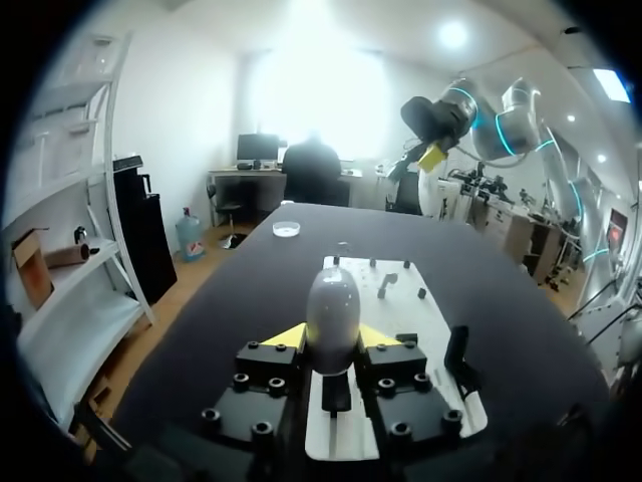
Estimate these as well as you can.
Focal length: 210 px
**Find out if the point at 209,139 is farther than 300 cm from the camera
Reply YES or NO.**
NO

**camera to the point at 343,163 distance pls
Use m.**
about 2.540 m

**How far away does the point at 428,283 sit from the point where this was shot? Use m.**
about 0.308 m

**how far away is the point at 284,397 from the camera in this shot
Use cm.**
about 6.0 cm

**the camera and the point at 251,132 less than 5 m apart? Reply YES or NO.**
YES

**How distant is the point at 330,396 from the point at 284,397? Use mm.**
about 83 mm

